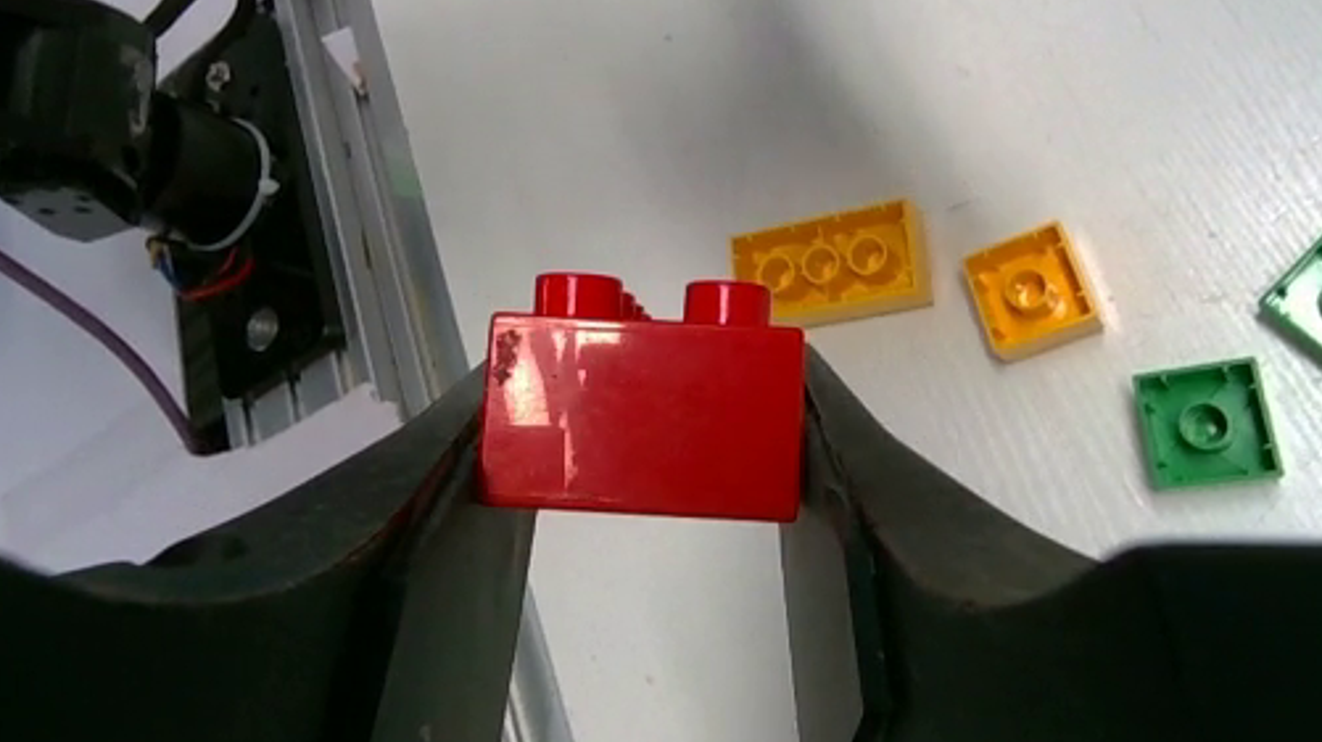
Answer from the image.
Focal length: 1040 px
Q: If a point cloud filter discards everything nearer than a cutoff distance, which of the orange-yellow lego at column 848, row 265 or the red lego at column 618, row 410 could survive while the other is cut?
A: the orange-yellow lego
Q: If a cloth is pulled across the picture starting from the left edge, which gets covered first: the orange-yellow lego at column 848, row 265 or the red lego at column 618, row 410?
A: the red lego
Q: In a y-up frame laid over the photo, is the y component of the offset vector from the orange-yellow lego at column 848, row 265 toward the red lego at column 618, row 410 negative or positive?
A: negative
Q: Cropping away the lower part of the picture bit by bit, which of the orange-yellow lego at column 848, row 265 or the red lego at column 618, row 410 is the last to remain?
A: the orange-yellow lego
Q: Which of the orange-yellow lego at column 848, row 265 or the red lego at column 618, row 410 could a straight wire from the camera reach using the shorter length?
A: the red lego
